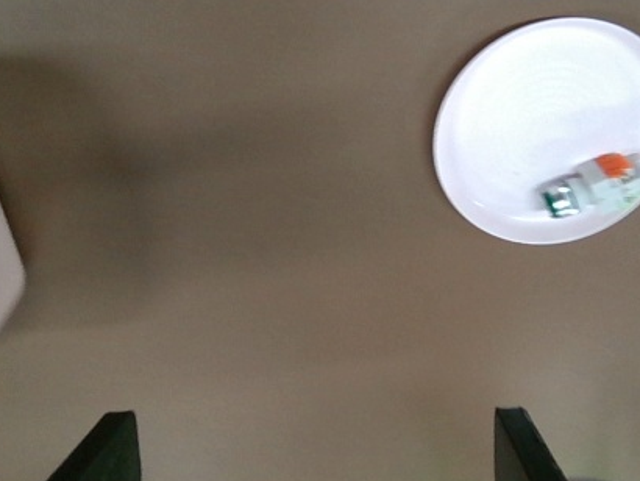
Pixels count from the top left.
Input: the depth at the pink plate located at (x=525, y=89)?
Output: That's 0.440 metres.
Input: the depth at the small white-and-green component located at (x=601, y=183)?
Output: That's 0.447 metres.
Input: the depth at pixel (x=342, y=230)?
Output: That's 0.518 metres.
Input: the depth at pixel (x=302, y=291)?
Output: That's 0.553 metres.
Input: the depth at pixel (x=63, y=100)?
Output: That's 0.472 metres.
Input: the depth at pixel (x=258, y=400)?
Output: That's 0.627 metres.
